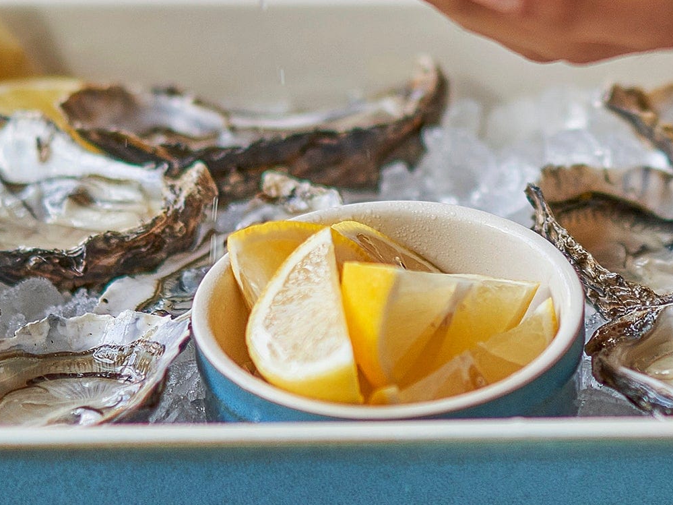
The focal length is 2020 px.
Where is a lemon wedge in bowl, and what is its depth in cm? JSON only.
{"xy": [481, 361], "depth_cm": 49.6}
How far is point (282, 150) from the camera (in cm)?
62.6
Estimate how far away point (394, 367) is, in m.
0.489
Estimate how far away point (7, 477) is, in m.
0.443
